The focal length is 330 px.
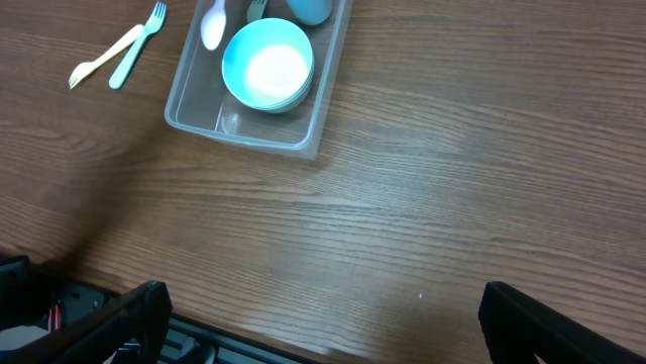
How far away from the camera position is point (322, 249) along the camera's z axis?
427 millimetres

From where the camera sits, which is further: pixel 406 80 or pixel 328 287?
pixel 406 80

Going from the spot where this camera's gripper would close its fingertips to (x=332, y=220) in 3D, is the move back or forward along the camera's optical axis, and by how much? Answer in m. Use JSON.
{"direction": "forward", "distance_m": 0.337}

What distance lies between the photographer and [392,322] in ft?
1.302

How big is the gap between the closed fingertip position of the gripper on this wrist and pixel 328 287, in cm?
33.8

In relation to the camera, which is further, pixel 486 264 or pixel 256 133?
pixel 256 133

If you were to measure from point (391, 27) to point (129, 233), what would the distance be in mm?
485

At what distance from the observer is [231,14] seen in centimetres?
49.6

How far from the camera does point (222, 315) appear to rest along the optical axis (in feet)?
1.427

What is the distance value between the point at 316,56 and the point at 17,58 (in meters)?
0.550

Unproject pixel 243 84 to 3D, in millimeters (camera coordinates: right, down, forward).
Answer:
(-105, -133, 452)

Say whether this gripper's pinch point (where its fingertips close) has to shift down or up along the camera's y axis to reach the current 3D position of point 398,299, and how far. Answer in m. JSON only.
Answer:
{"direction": "down", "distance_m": 0.111}

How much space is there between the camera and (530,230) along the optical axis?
38.8 centimetres

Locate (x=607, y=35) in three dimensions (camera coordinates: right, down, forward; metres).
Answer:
(0.364, -0.183, 0.412)

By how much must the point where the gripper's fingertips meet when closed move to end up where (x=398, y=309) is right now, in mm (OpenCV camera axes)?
(95, 122, 303)

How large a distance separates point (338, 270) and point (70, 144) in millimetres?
480

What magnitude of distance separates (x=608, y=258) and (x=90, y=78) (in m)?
0.782

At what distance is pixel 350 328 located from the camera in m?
0.404

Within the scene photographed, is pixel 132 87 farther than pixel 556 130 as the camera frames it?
Yes

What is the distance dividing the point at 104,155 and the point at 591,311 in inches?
27.10

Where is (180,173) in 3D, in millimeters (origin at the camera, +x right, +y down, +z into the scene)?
(-207, -11, 484)

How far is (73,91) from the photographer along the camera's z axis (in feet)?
1.798

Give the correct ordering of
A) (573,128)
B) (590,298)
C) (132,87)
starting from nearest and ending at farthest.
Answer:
(590,298) < (573,128) < (132,87)

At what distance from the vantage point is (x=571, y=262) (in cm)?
37.4

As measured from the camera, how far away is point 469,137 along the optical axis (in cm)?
42.0

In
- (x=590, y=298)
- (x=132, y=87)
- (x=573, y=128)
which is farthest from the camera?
(x=132, y=87)
